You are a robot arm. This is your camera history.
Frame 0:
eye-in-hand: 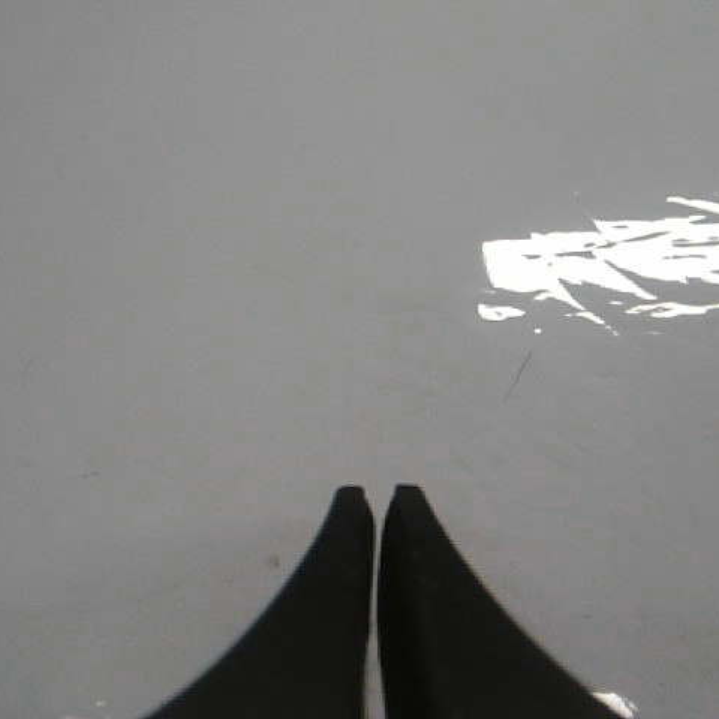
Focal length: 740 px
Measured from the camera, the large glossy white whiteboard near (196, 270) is 0.241 m away.
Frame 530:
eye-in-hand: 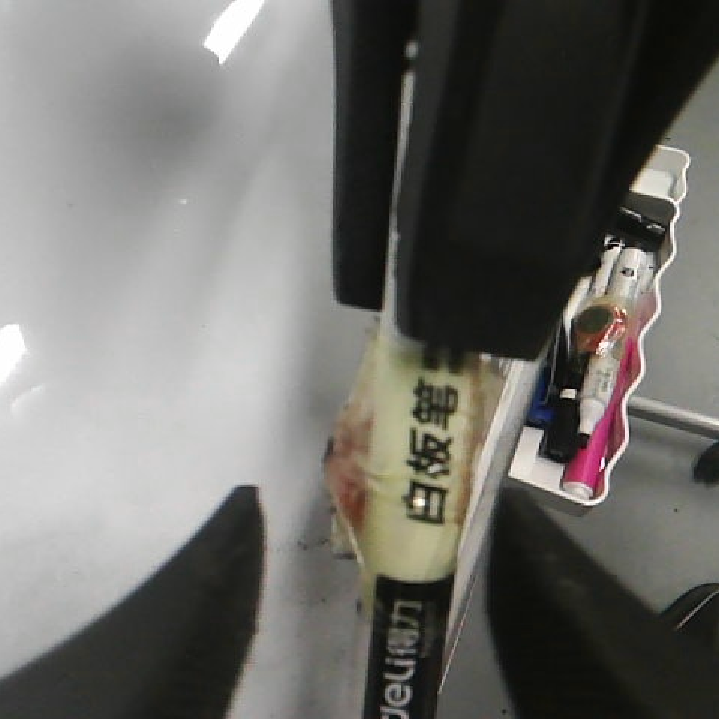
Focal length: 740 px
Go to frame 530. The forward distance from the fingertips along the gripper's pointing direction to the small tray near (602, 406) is 0.245 m.
